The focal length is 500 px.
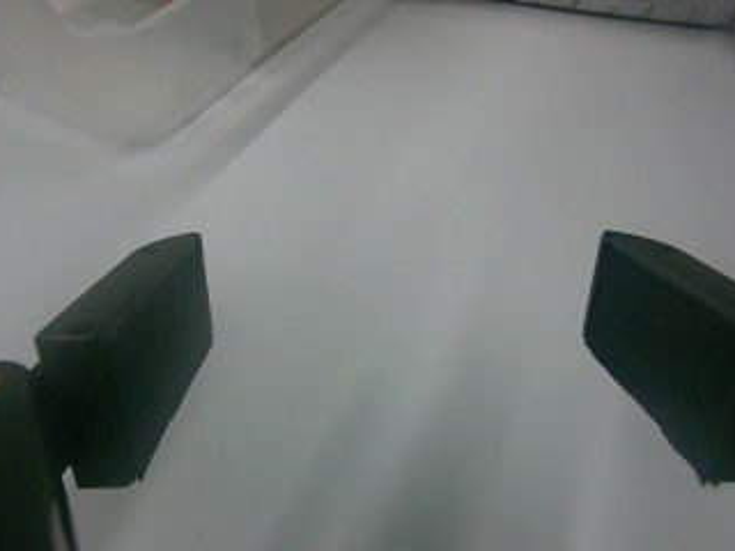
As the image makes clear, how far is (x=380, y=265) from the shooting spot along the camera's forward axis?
0.18 meters

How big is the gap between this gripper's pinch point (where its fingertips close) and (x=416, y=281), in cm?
6.7

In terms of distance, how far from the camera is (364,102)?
23.6 centimetres

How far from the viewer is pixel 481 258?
0.18 metres

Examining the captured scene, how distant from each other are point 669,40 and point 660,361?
276 millimetres

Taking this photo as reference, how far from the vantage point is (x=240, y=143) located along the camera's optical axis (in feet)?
0.70

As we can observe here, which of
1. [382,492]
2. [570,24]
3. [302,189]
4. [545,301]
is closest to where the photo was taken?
[382,492]

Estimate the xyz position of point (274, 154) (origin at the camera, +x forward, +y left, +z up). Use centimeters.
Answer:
(21.1, 3.9, 5.1)

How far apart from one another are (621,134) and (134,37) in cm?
20.6

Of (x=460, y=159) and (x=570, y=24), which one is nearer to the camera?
(x=460, y=159)

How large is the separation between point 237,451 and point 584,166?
0.581ft

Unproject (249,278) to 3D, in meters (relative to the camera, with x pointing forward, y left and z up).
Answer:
(0.171, 0.041, -0.001)

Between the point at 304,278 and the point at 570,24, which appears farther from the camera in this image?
the point at 570,24

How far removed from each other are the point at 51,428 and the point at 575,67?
0.916ft

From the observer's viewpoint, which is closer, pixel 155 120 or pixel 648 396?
pixel 648 396

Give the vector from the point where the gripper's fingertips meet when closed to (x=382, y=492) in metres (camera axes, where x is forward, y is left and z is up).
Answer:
(0.022, 0.000, -0.061)

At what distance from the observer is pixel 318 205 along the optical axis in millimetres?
194

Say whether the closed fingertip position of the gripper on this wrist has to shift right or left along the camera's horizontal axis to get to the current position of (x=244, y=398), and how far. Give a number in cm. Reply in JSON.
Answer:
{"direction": "left", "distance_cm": 4.0}

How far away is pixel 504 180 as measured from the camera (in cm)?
20.6

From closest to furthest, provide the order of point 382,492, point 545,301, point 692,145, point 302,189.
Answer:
point 382,492
point 545,301
point 302,189
point 692,145

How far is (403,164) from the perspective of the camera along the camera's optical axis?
21.0 cm

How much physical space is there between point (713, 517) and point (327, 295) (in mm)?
124

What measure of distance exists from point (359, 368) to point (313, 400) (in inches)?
0.67

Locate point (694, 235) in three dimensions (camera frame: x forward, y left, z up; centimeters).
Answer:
(19.0, -12.5, 1.5)

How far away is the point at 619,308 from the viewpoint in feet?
0.30

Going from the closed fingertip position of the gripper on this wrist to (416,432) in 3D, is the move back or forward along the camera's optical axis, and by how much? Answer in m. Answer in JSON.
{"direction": "forward", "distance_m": 0.033}

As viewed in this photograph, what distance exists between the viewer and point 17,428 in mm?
58
